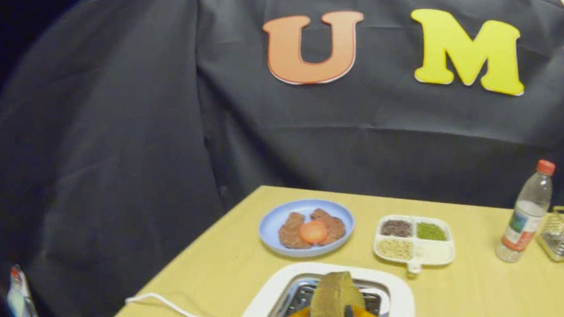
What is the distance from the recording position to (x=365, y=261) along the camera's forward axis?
0.373 metres

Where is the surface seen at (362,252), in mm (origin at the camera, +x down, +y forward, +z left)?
(197, 398, -144)

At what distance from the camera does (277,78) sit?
73.4 centimetres

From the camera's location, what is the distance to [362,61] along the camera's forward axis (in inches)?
24.85

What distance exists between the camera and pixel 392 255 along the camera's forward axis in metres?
0.358

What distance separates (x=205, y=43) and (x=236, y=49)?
0.135m

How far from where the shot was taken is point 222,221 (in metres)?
0.590

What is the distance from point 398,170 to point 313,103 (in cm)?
34.1

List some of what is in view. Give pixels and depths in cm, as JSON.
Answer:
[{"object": "white toaster", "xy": [405, 303], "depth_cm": 12.0}, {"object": "tabletop", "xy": [469, 303], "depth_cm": 21.1}]

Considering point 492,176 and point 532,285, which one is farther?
point 492,176

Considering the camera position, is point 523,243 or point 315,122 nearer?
point 523,243

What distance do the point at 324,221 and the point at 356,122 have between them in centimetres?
35.3

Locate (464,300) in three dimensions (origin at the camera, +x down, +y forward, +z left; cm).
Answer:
(23.8, 22.3, -26.6)

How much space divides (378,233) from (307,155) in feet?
1.280

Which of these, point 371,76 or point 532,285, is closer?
point 532,285

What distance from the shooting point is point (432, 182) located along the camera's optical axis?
62.0 cm

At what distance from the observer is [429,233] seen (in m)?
0.398

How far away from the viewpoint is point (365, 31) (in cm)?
60.4
